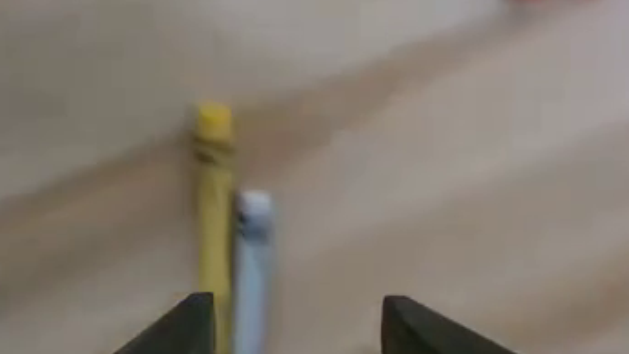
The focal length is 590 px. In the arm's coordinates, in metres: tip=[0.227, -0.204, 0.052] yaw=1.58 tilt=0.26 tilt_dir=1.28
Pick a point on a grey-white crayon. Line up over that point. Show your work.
Grey-white crayon: pixel (252, 229)
Going straight down, the gripper lands at: (234, 204)
Gap right in the picture ≈ 0.004 m
Gap up in the picture ≈ -0.007 m
Picture right, in the arm's axes = (cos(yaw), sin(yaw)) = (cos(1.58), sin(1.58)) = (-0.009, 1.000)
Picture up, in the arm's axes = (-sin(yaw), cos(yaw)) = (-1.000, -0.009)
Move = gap right · picture right + gap up · picture up = 0.004 · (-0.009, 1.000) + (-0.007) · (-1.000, -0.009) = (0.007, 0.004) m
Target = tip + move = (0.227, -0.204) + (0.007, 0.004) = (0.234, -0.200) m
Distance to move = √(0.007² + 0.004²) = 0.008 m
Already lined up (within 0.02 m)? 0.008 < 0.02, so yes
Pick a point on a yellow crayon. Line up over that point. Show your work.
Yellow crayon: pixel (216, 126)
Going straight down, the gripper lands at: (234, 204)
Gap right in the picture ≈ -0.005 m
Gap up in the picture ≈ 0.023 m
Picture right, in the arm's axes = (cos(yaw), sin(yaw)) = (cos(1.58), sin(1.58)) = (-0.009, 1.000)
Picture up, in the arm's axes = (-sin(yaw), cos(yaw)) = (-1.000, -0.009)
Move = gap right · picture right + gap up · picture up = -0.005 · (-0.009, 1.000) + 0.023 · (-1.000, -0.009) = (-0.023, -0.005) m
Target = tip + move = (0.227, -0.204) + (-0.023, -0.005) = (0.204, -0.209) m
Distance to move = √((-0.023)² + (-0.005)²) = 0.024 m
Already lined up (within 0.02 m)? 0.024 ≥ 0.02, so no
